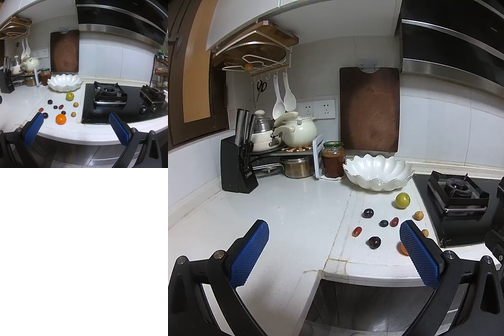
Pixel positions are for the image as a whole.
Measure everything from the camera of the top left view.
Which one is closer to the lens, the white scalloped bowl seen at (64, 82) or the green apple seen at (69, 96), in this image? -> The green apple
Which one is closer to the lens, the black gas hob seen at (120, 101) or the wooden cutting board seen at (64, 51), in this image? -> The black gas hob
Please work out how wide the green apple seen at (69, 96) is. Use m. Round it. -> 0.05 meters
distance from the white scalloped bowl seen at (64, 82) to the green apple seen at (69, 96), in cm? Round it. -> 28 centimeters
